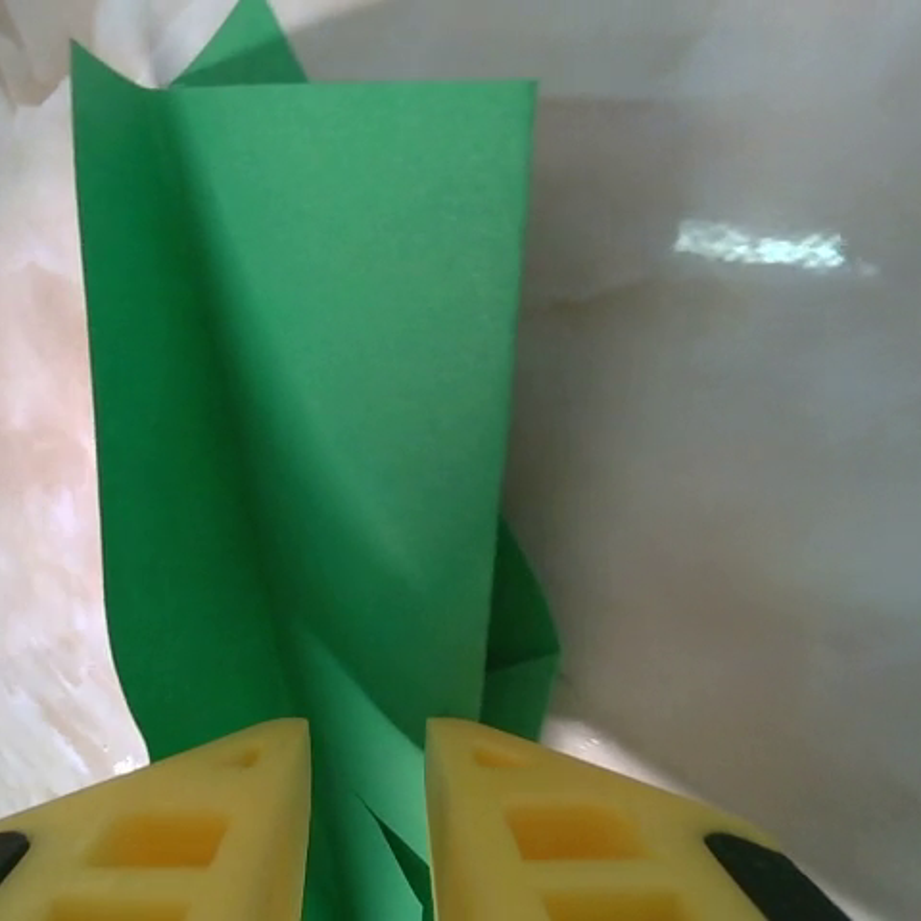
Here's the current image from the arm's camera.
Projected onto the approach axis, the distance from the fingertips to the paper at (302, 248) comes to 2 cm.
